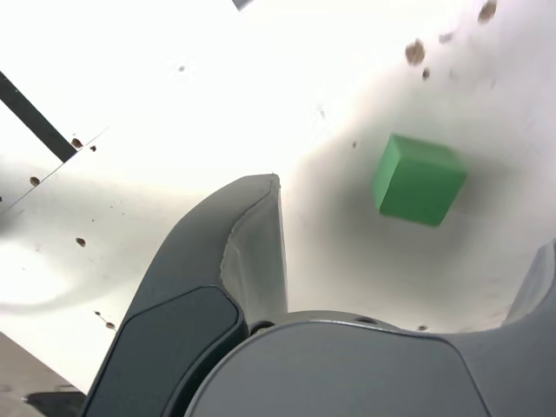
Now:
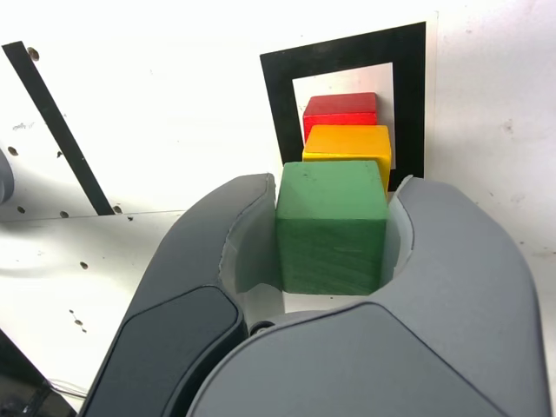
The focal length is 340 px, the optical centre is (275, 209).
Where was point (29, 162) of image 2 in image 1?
out of view
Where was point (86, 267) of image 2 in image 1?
[83, 243]
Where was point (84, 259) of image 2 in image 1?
[78, 233]
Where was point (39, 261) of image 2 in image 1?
[41, 259]
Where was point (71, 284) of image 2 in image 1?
[81, 275]
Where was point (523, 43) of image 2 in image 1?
out of view
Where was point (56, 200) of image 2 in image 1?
[19, 165]
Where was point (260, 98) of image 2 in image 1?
out of view
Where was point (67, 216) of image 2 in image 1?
[38, 182]
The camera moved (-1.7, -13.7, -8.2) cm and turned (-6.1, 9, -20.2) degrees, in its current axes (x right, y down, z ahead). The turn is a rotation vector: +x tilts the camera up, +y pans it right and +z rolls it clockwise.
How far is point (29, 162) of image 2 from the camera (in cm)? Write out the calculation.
Same point in image 1: out of view, so can't triangulate
Estimated depth ≈ 30.4 cm
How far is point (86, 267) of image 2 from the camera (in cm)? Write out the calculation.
Same point in image 1: (83, 243)
Lens distortion: small
With the camera's turn undone = (83, 243) rotated by (6.1, -9, 20.2) degrees = (11, 123)
Parallax in y = 123 - 267 = -144 px
Pixels from centre = 123 - 209 = -86 px
Depth = (focal length · move down - pixels from centre · move ahead) / parallax = (340 · (-13.7) - (-86) · (-8.2)) / (-144) = (-4658 - 705.2) / (-144) = -5363.2 / (-144) = 37.2 cm
